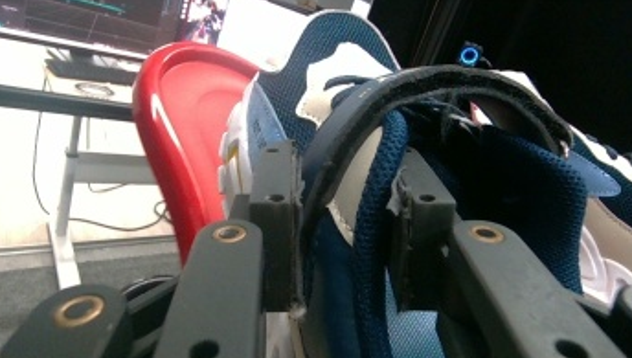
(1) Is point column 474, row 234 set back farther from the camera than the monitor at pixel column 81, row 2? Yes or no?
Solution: no
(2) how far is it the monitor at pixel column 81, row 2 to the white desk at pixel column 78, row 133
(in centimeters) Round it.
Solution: approximately 46 cm
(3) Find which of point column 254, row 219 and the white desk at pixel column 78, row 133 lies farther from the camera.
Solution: the white desk at pixel column 78, row 133
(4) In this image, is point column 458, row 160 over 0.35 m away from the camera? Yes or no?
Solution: no
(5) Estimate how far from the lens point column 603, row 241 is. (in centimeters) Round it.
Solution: approximately 23 cm
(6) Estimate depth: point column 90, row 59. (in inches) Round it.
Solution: approximately 57 in
